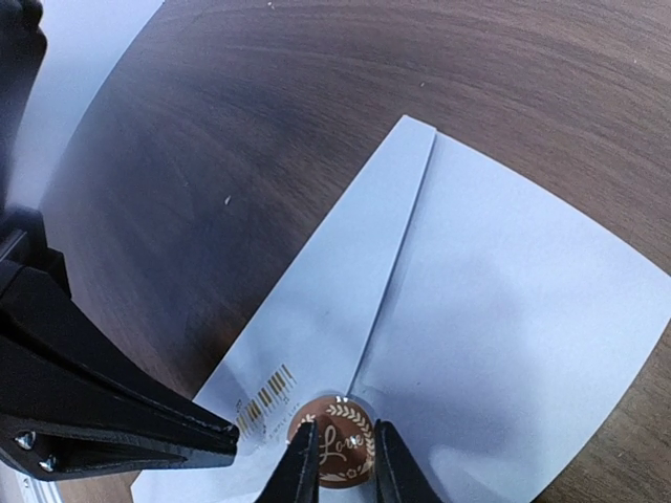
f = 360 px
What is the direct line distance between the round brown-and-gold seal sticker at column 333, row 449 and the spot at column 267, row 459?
31 millimeters

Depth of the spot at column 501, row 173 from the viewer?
102 millimeters

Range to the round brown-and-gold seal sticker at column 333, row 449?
92 millimeters

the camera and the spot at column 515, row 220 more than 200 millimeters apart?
No

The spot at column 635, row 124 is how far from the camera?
84 millimeters

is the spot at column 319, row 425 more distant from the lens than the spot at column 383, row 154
No

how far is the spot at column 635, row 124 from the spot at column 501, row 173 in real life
53 millimeters

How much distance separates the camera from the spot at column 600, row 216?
85 millimeters

